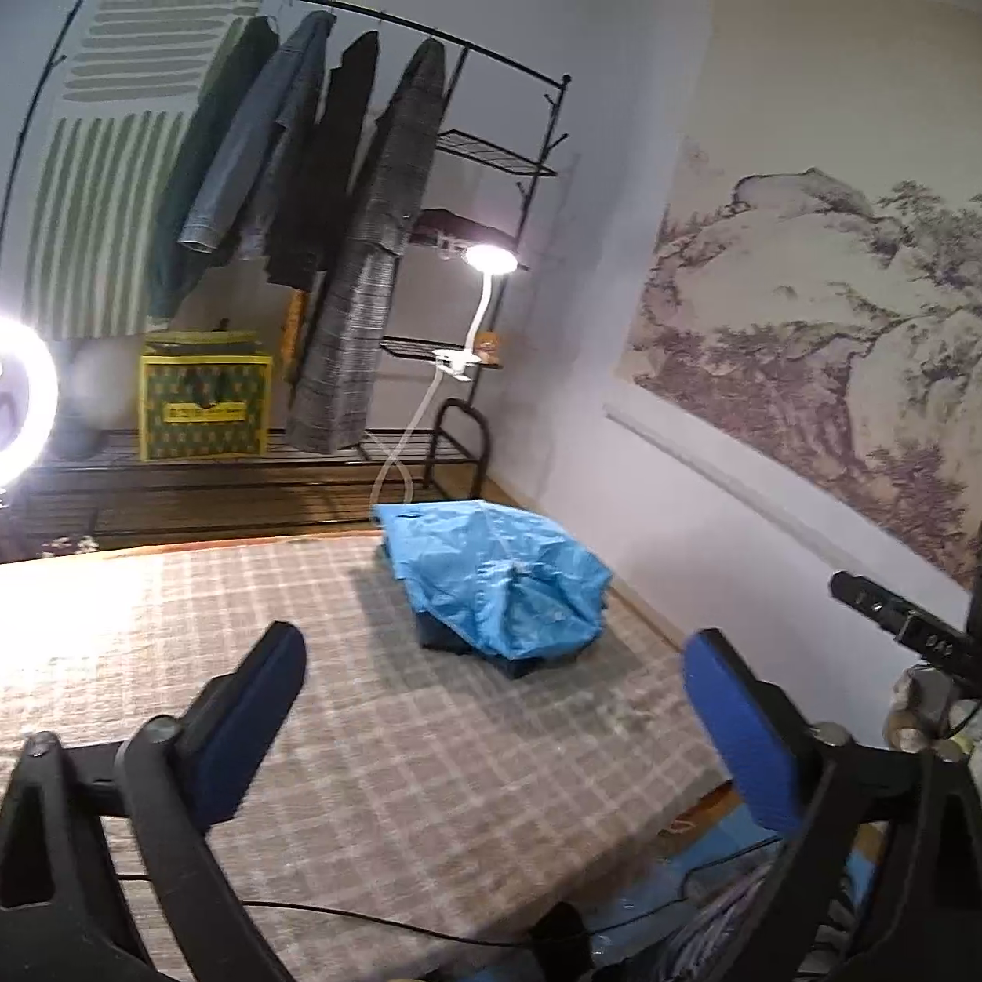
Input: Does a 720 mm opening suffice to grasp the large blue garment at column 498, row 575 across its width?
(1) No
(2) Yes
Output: 2
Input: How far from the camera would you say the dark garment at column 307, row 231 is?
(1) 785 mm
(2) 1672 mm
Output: 1
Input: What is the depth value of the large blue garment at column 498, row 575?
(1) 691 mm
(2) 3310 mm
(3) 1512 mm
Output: 1
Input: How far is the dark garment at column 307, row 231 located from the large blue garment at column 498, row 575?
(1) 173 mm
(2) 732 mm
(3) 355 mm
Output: 2
